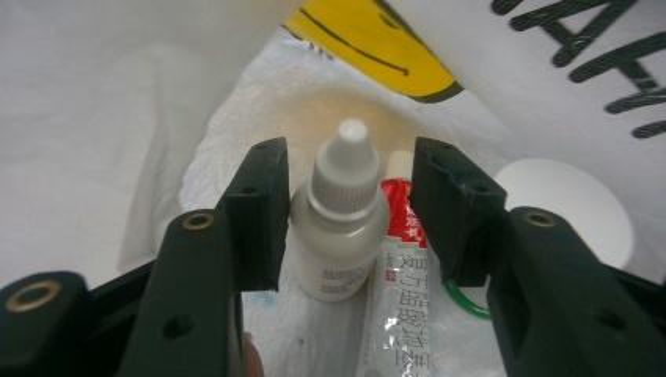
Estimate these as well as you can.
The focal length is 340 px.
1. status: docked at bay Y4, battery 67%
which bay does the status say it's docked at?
bay Y4
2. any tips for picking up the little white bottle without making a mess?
keep it upright and grip the body gently so you don't squeeze anything out.
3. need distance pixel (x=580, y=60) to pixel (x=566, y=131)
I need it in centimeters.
4 centimeters
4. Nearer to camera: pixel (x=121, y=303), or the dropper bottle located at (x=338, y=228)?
pixel (x=121, y=303)
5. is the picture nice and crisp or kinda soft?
kinda soft and grainy
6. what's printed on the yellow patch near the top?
it has black lines that look like part of a smiling cartoon face.
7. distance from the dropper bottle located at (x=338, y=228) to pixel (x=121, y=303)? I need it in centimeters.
5 centimeters
